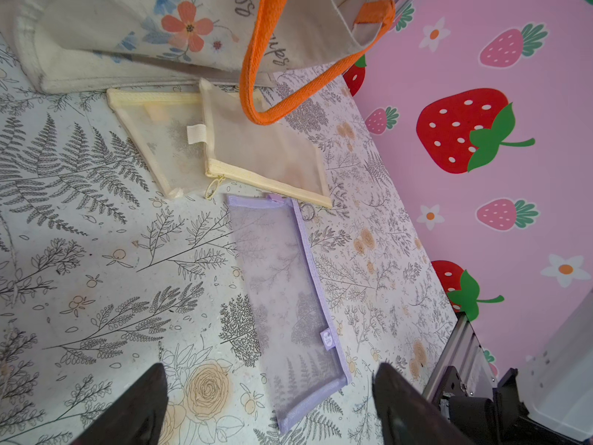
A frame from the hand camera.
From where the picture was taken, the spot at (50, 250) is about 6 inches away.
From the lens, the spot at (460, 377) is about 19 inches away.
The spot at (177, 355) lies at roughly 8 inches from the camera.
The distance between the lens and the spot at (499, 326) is 24 inches.
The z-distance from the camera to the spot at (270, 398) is 9 inches.
